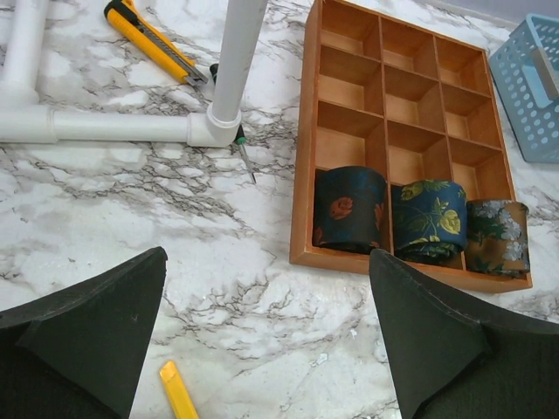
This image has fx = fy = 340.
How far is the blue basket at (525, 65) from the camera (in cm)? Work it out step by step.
True span: about 19.5 cm
Edges: (524, 22), (524, 156)
Span in the image = 156 - 22 = 134 px
Depth = focal length * true span / span in the image = 340 * 19.5 / 134 = 49.5 cm
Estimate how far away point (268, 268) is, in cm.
34.0
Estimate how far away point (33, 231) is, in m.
0.29
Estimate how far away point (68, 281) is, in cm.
28.7
